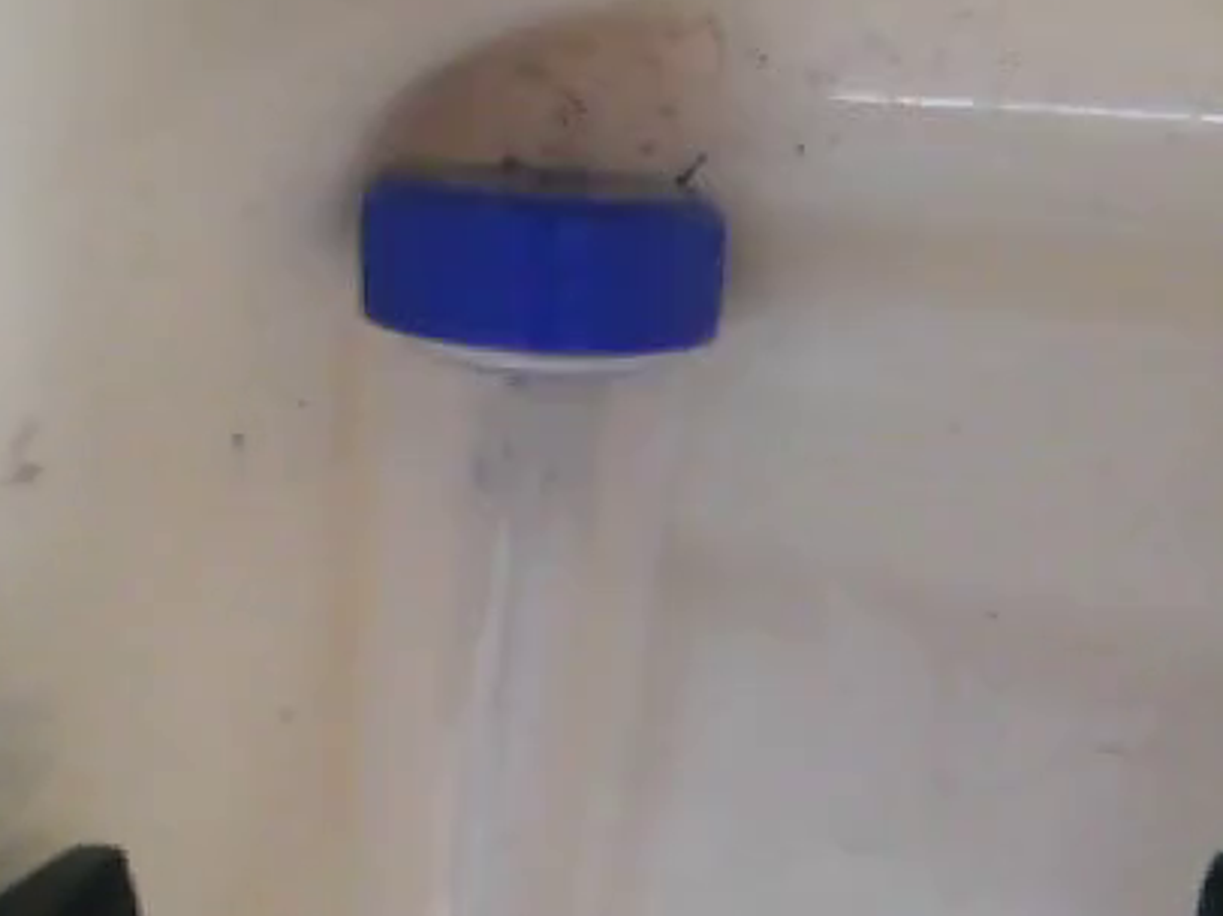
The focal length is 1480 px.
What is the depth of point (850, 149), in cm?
13.8
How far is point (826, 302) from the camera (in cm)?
14.2
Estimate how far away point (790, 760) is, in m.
0.16
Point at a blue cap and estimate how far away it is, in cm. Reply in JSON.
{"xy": [540, 263], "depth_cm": 12.3}
